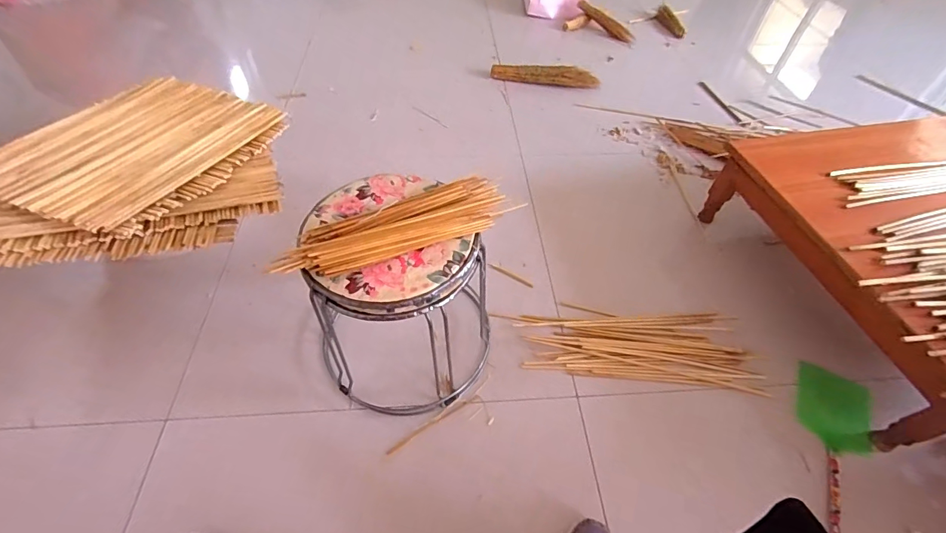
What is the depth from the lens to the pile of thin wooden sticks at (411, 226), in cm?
66.3
